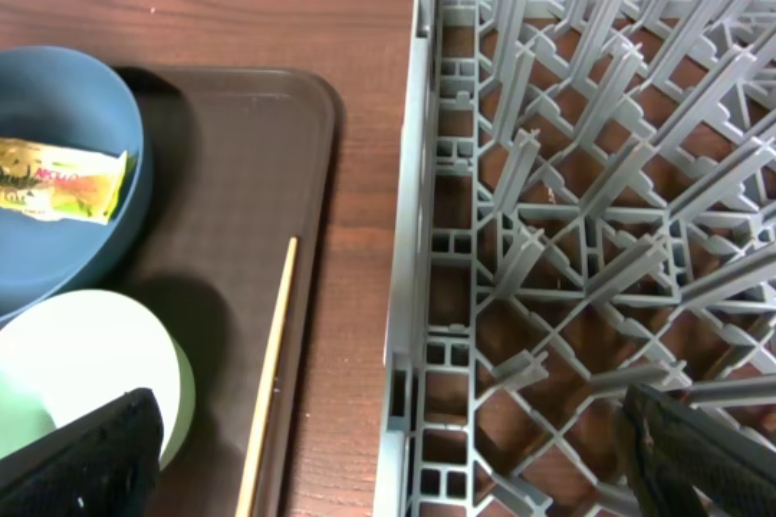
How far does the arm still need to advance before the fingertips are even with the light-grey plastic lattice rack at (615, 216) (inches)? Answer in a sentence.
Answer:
The fingertips would draw level with the light-grey plastic lattice rack at (615, 216) after a forward move of 7.9 inches.
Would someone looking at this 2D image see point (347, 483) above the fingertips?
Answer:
No.
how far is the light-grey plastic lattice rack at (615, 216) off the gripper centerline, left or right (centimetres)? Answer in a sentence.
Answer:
Lining my fingers up with the light-grey plastic lattice rack at (615, 216) takes a sideways move of 14.4 centimetres to the right.
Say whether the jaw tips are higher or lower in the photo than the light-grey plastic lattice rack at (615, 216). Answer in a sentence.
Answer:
In the photo, the jaw tips appear lower than the light-grey plastic lattice rack at (615, 216).
